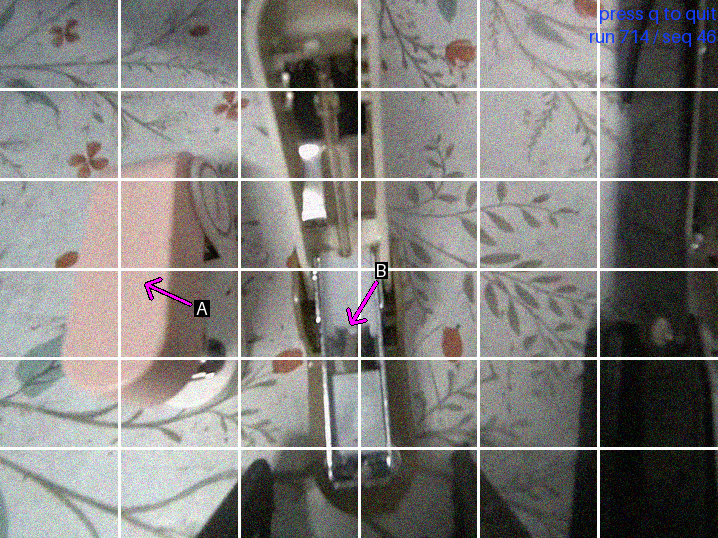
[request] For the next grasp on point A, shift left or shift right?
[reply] Left.
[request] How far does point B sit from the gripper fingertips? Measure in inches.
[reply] Approximately 1.5 inches.
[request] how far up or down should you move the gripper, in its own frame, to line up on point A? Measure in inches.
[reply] 1.9 inches up.
